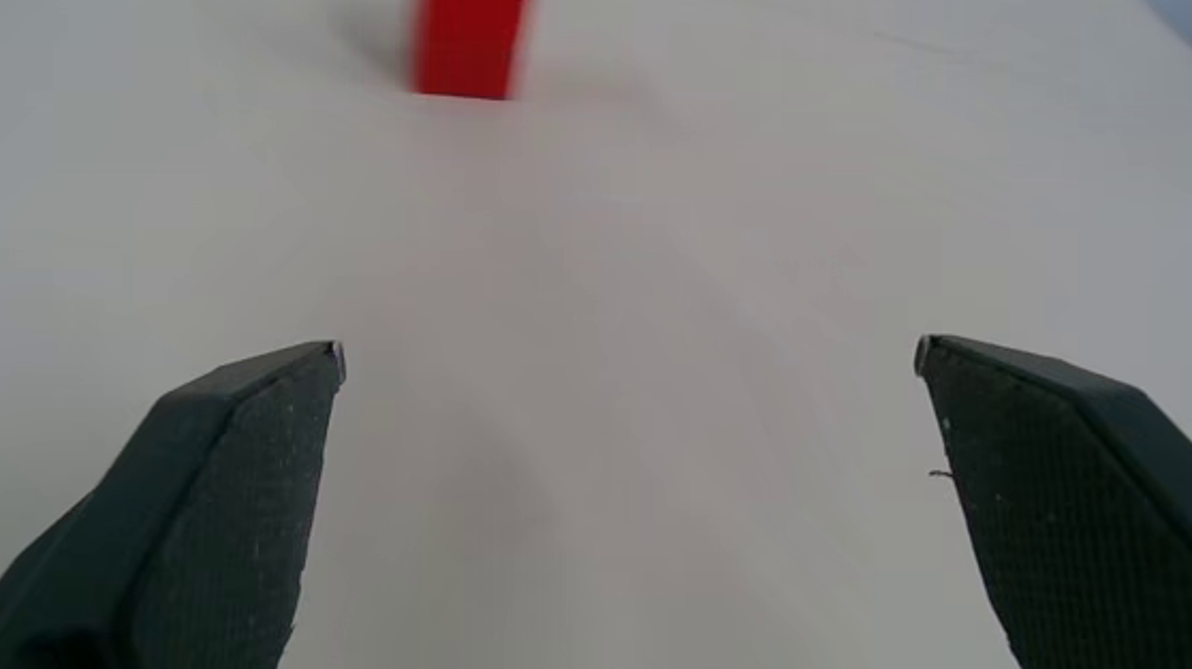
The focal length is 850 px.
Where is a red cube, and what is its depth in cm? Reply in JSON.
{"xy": [468, 11], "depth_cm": 23.5}
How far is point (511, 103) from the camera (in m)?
0.258
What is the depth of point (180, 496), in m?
0.064
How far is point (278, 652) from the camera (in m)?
0.082
